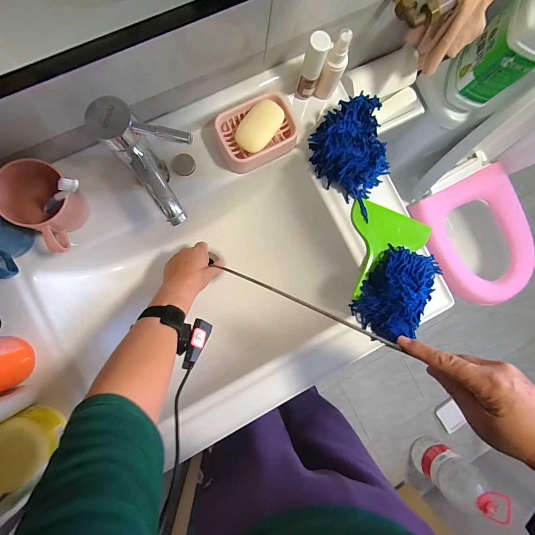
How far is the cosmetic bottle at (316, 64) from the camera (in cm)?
45.7
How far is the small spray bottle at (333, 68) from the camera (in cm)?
45.4
